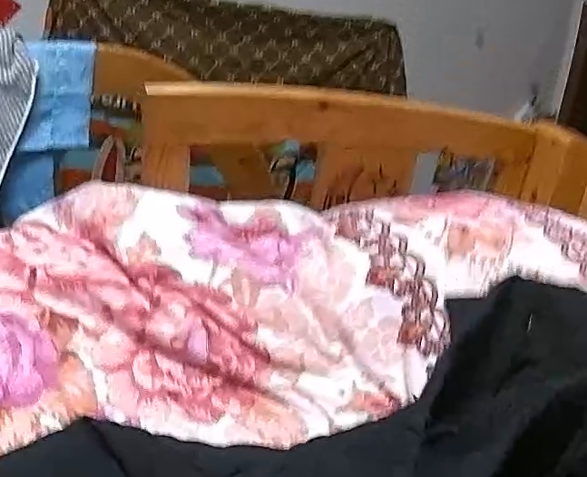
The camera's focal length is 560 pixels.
Q: Which is nearest the camera out of the wooden bed rail at [319, 115] and the floral quilt at [47, 324]?
A: The floral quilt.
Q: I'd like the distance from the camera to point [250, 37].
A: 206.3 cm.
Q: How far into the scene is point [120, 8], counting from the camera?
A: 182.6 cm.
Q: Need the camera-distance difference: point [198, 112] minus point [44, 248].
A: 10.6 cm.
Q: If I'm looking through this camera, how far away is point [2, 400]?
A: 28.2 cm.
Q: What's the distance to point [146, 183] from the camera position?
A: 51.0 cm.
